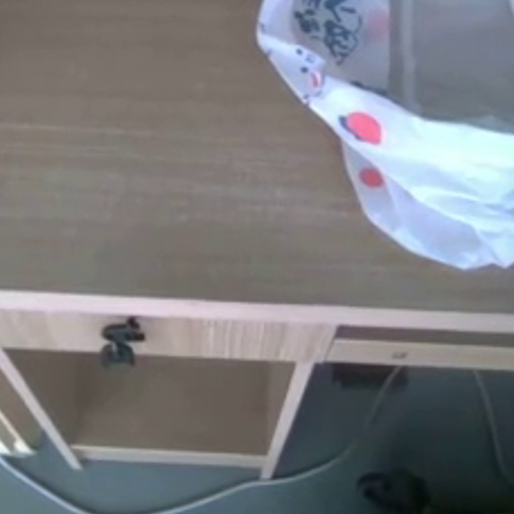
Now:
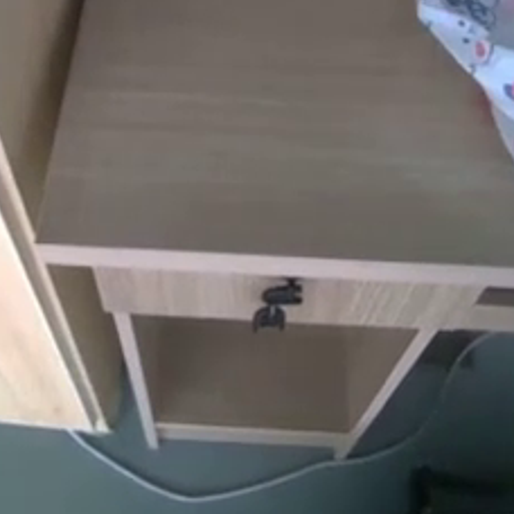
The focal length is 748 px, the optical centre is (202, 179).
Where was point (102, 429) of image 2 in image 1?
[23, 450]
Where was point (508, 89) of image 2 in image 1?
[343, 120]
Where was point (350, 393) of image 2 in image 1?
[267, 415]
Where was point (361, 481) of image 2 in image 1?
[286, 502]
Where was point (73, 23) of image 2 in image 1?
out of view
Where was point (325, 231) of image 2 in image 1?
[157, 268]
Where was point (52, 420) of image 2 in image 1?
out of view
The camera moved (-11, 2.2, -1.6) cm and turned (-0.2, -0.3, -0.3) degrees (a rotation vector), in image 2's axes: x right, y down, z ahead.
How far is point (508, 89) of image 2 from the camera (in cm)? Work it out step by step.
Same point in image 1: (343, 120)
Lens distortion: small
Without the rotation = (343, 120) rotated by (0.2, 0.3, 0.3) degrees = (347, 118)
Parallax in x = 347 − 508 = -161 px
Pixels from centre = 347 − 202 = 145 px
Depth = (focal length × move right − pixels from centre × move ahead) ÷ parallax = (748 × (-11) − 145 × (-1.6)) ÷ (-161) = (-8228 − (-232)) ÷ (-161) = -7996 ÷ (-161) = 49.7 cm
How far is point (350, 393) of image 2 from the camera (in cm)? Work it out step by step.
Same point in image 1: (267, 415)
Lens distortion: small
Without the rotation = (267, 415) rotated by (0.2, 0.3, 0.3) degrees = (270, 413)
Parallax in x = 270 − 350 = -80 px
Pixels from centre = 270 − 202 = 68 px
Depth = (focal length × move right − pixels from centre × move ahead) ÷ parallax = (748 × (-11) − 68 × (-1.6)) ÷ (-80) = (-8228 − (-108.8)) ÷ (-80) = -8119.2 ÷ (-80) = 101.5 cm
